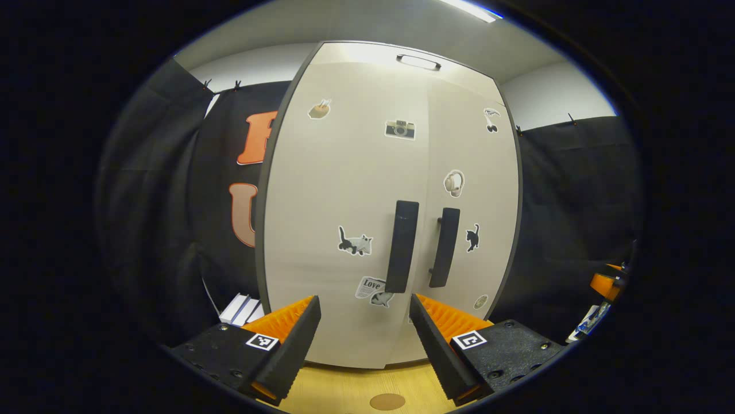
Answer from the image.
Checking: how far is the spot at (271, 336) from my camera right now?
1) 10.8 centimetres
2) 7.0 centimetres
Answer: 2) 7.0 centimetres
What is the distance between the camera and the spot at (259, 151)?
1) 125.0 centimetres
2) 224.1 centimetres
3) 69.7 centimetres
Answer: 3) 69.7 centimetres
Compute the depth of the spot at (247, 259) in camera coordinates.
1) 146.9 centimetres
2) 67.2 centimetres
Answer: 2) 67.2 centimetres
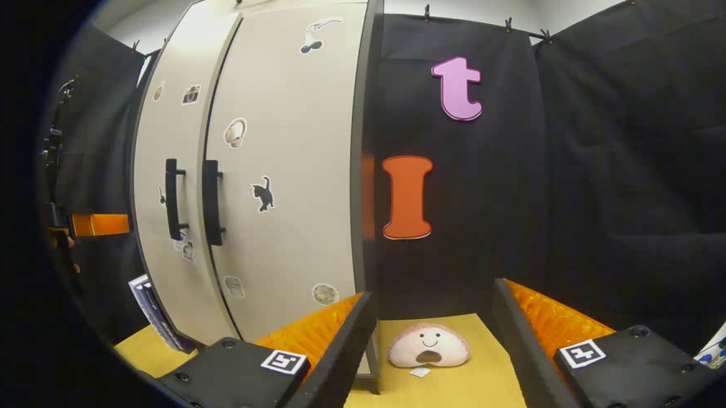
Checking: how far is the plush toy at (429, 346) from my camera right now?
1) 240.6 centimetres
2) 62.6 centimetres
3) 122.8 centimetres
4) 32.0 centimetres
Answer: 2) 62.6 centimetres
What is the distance between the camera and the spot at (405, 124)?
1) 154.6 centimetres
2) 92.0 centimetres
Answer: 2) 92.0 centimetres
Compute the depth of the spot at (460, 240) in camera coordinates.
1) 92.5 centimetres
2) 427.0 centimetres
3) 917.1 centimetres
4) 198.8 centimetres
Answer: 1) 92.5 centimetres
